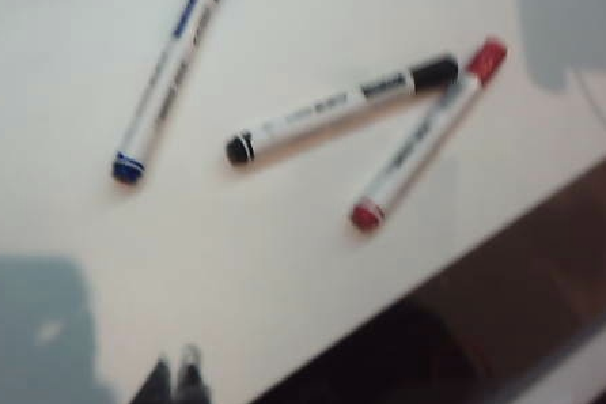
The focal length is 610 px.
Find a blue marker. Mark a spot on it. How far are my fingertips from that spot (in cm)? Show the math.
Where the fingertips would meet: pixel (174, 388), depth ≈ 9.5 cm
Blue marker: pixel (173, 64), depth ≈ 32.1 cm
Forward = object depth − fingertip depth = 32.1 − 9.5 = 22.6 cm
Right of the fingertips ≈ -2.3 cm
Down from the fingertips ≈ -7.7 cm
Distance = √(forward² + right² + down²) = √(22.6² + (-2.3)² + (-7.7)²) = 24.0 cm
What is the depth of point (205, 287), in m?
0.300
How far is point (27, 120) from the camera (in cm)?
30.7
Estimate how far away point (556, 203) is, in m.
0.357
